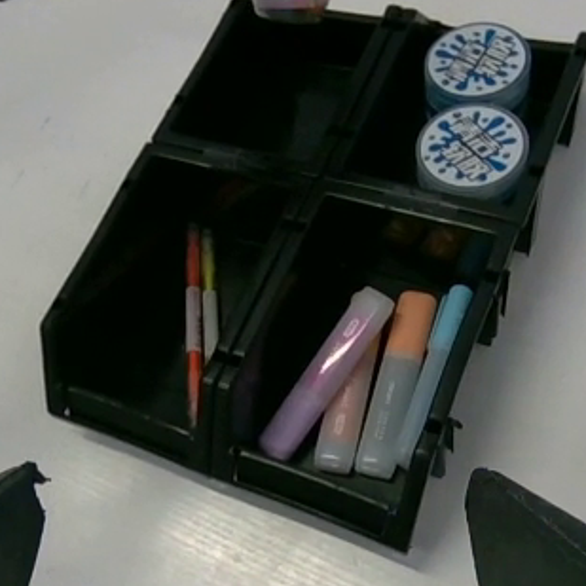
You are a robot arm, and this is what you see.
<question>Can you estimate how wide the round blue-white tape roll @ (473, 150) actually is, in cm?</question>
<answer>6.2 cm</answer>
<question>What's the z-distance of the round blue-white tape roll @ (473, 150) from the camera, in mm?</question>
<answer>428 mm</answer>
